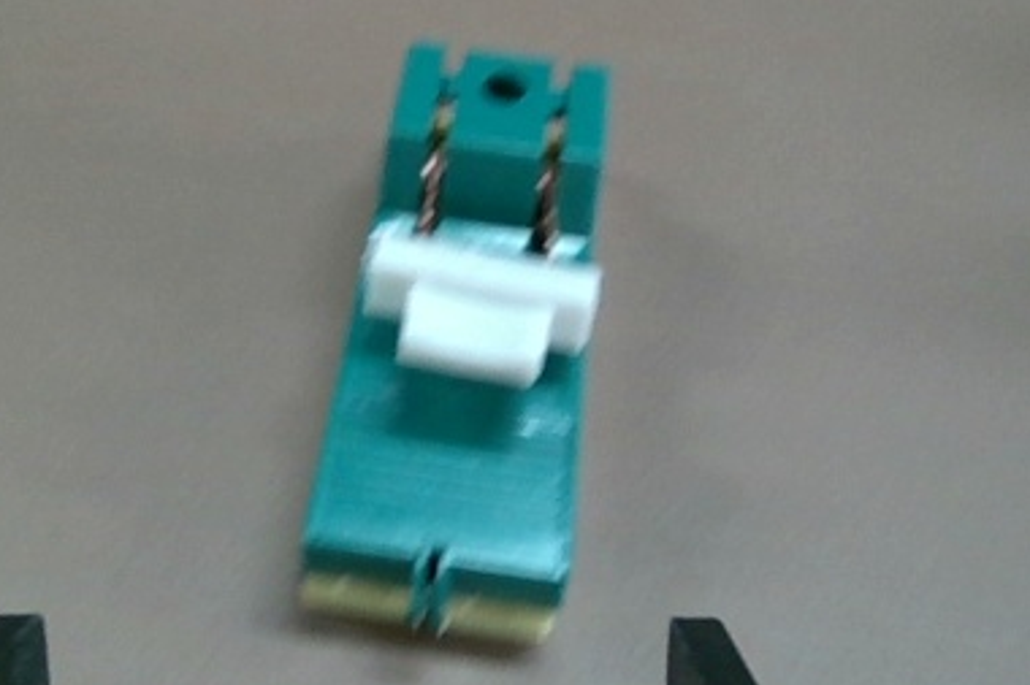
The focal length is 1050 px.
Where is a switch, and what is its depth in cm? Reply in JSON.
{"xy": [464, 366], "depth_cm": 16.7}
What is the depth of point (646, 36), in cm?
28.9
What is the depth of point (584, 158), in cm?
19.3
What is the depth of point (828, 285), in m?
0.238
